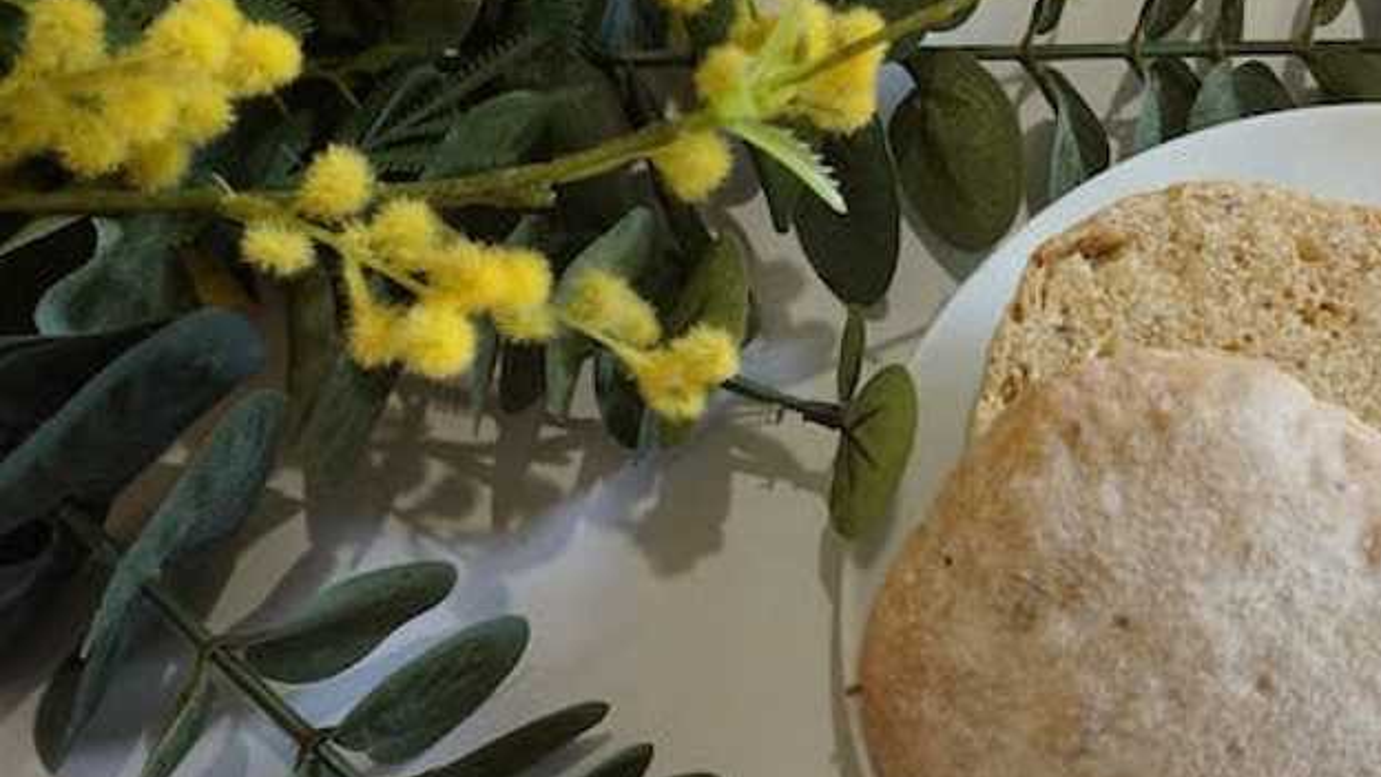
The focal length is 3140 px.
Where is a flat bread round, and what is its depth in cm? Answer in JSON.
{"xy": [1213, 696], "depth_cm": 49.6}
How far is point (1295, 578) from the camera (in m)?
0.502
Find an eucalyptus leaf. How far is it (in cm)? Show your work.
Position in the image: (178, 534)
Opposite edges: (67, 733), (275, 397)
Size in the image = √((275 - 67)² + (733 - 397)²) = 395 px
True size ≈ 6.3 cm
Depth = focal length · true size / size in the image = 3140 · 6.3 / 395 = 50.1 cm
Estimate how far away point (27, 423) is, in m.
0.484
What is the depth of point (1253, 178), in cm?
57.3
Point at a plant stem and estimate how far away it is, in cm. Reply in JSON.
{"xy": [339, 771], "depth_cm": 50.6}
